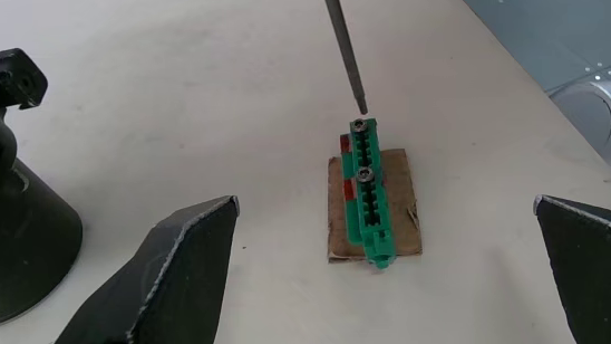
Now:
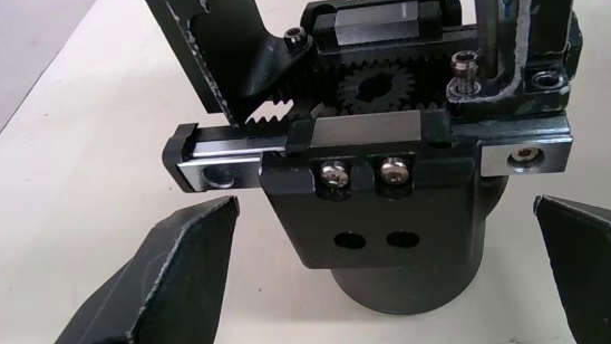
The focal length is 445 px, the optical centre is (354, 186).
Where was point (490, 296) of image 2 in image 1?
[57, 317]
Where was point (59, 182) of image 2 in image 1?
out of view
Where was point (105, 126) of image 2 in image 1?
out of view
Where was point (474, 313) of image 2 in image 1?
[39, 334]
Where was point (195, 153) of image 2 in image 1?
out of view
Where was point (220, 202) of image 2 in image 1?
on the gripper
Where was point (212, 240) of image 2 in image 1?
on the gripper
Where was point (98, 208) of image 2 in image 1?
out of view
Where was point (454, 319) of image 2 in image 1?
out of view
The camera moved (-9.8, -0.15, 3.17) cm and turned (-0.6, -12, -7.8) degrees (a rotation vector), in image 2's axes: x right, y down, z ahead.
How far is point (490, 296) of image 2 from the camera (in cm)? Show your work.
Match in image 1: (57, 317)
Lens distortion: small
Without the rotation = (57, 317) rotated by (0.6, 12, 7.8) degrees = (165, 267)
Parallax in x = 165 − 490 = -325 px
Pixels from centre = 165 − 354 = -189 px
Depth = (focal length × move right − pixels from centre × move ahead) ÷ parallax = (445 × (-9.8) − (-189) × 3.17) ÷ (-325) = (-4361 − (-599.13)) ÷ (-325) = -3761.87 ÷ (-325) = 11.6 cm
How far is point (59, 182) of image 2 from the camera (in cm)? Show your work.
Match in image 1: out of view, so can't triangulate
Estimated depth ≈ 18.0 cm
